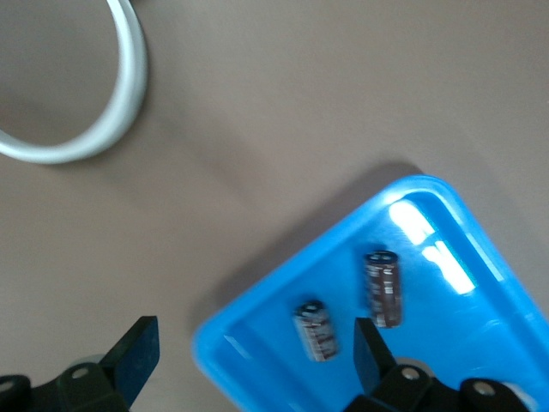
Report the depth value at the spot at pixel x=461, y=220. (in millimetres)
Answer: 256 mm.
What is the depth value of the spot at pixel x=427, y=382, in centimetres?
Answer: 10.1 cm.
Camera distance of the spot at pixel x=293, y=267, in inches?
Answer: 10.6 in.
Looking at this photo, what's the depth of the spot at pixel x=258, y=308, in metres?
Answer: 0.311 m.
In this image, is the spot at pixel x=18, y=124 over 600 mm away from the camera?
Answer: No.
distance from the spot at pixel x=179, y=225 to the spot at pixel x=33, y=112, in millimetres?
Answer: 152 mm.
